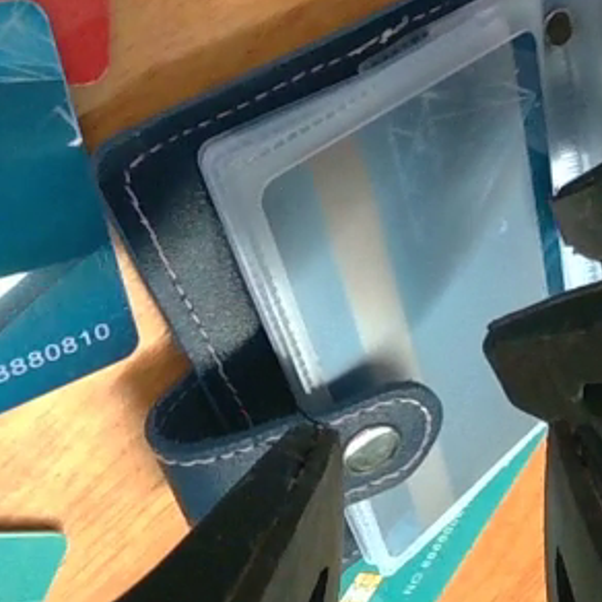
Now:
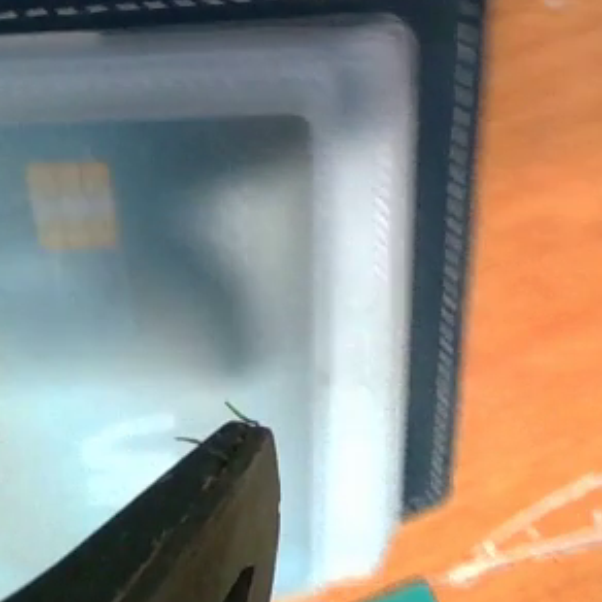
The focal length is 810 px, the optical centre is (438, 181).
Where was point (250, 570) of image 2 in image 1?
on the gripper
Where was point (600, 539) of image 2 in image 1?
out of view
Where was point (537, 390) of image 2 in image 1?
out of view
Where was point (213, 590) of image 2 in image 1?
on the gripper
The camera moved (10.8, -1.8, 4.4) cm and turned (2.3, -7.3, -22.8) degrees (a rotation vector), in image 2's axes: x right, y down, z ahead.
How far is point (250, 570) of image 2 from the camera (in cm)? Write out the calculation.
In image 1: it moves with the camera, so can't triangulate
Depth ≈ 9.1 cm
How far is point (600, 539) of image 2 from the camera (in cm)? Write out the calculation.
In image 1: out of view, so can't triangulate
Depth ≈ 18.1 cm
